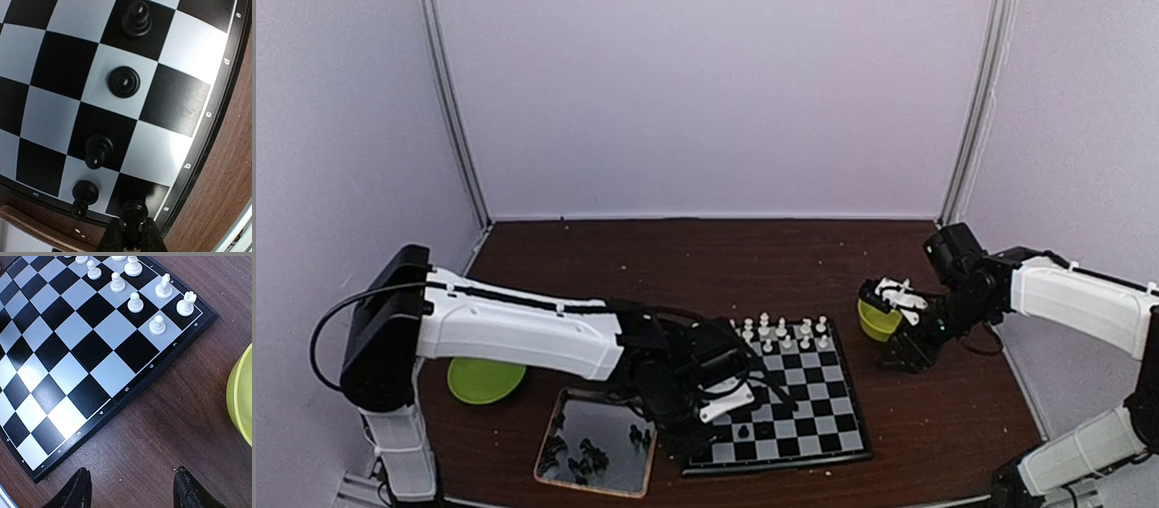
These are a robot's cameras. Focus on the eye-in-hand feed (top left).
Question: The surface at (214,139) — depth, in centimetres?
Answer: Approximately 10 centimetres.

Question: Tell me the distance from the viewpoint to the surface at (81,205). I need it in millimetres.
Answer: The camera is 87 millimetres from the surface at (81,205).

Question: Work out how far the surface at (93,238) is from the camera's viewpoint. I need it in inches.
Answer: 5 inches or so.

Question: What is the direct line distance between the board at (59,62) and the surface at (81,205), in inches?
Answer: About 3 inches, straight-line.

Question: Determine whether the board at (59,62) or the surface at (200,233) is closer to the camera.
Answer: the board at (59,62)

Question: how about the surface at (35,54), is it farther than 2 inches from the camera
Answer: Yes

